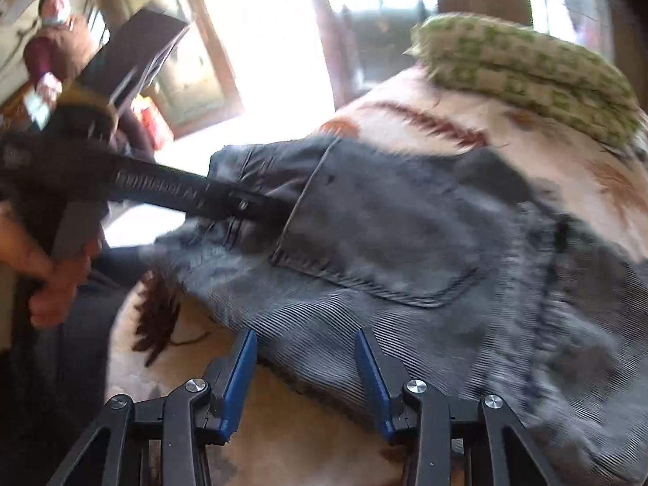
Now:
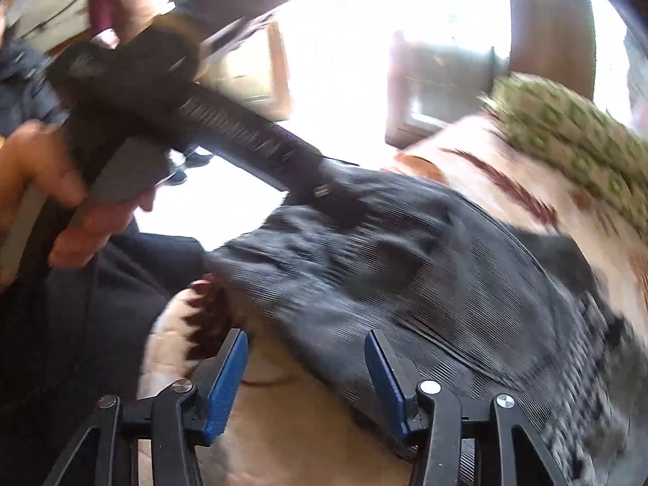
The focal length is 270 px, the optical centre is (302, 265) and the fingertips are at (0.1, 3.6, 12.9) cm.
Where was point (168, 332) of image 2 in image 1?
[125, 321]
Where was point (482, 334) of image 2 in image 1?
[370, 259]
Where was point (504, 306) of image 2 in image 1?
[398, 229]
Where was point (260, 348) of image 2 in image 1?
[184, 315]
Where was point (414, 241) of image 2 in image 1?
[289, 187]
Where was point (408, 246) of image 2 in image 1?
[284, 193]
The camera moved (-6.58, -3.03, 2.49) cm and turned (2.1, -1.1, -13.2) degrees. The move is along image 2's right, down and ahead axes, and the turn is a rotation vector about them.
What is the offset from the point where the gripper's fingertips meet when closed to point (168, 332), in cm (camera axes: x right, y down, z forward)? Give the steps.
Match in image 1: (125, 321)
Lens distortion: too large to triangulate
Estimated depth ≈ 18.2 cm
Right of the camera ≈ -10.2 cm
Down from the camera ≈ 5.1 cm
From the fingertips = (right, down, depth) − fingertips = (-10.2, 5.1, 18.2) − (0.1, 3.6, 12.9) = (-10.3, 1.5, 5.3) cm
Would the fingertips close on that exact spot? no
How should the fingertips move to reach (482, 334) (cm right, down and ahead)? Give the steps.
Match in image 1: (370, 259)
Lens distortion: too large to triangulate
Estimated depth ≈ 13.2 cm
Right of the camera ≈ 10.9 cm
Down from the camera ≈ 4.2 cm
From the fingertips = (right, down, depth) − fingertips = (10.9, 4.2, 13.2) − (0.1, 3.6, 12.9) = (10.8, 0.6, 0.3) cm
Would the fingertips close on that exact spot? no
